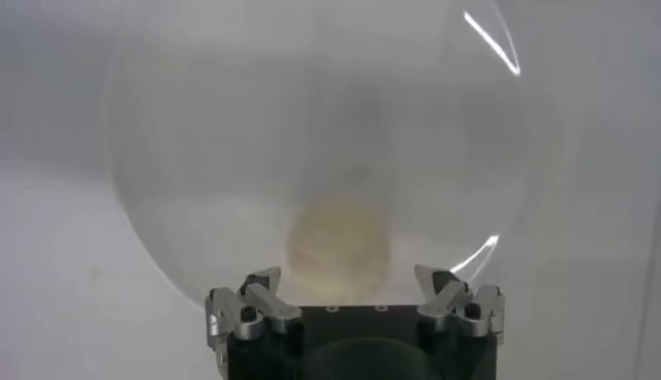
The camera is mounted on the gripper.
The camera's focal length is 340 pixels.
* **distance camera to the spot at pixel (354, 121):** 26.5 cm
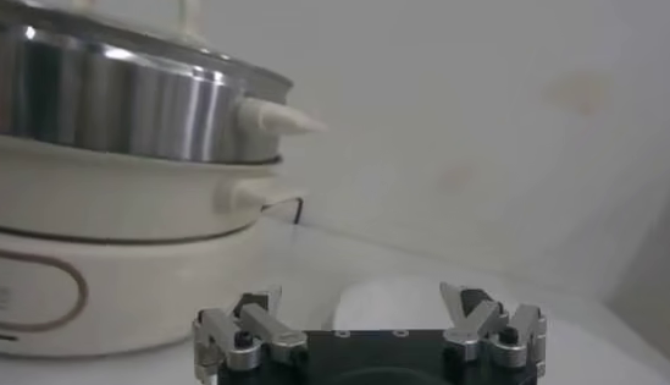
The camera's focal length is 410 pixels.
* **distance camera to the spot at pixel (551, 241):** 65.5 cm
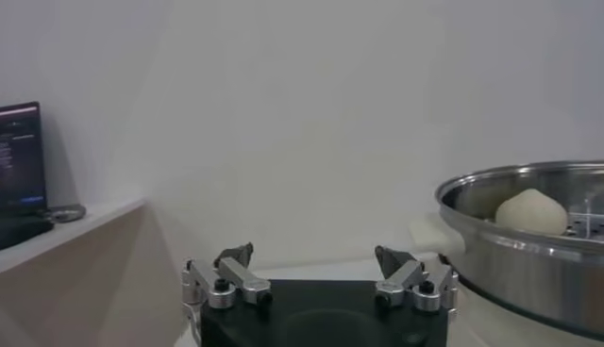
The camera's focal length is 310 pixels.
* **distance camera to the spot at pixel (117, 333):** 82.4 cm
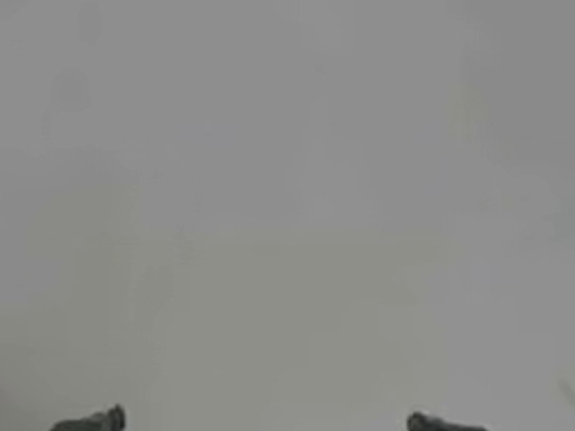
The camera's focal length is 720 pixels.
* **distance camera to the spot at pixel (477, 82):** 65.3 cm
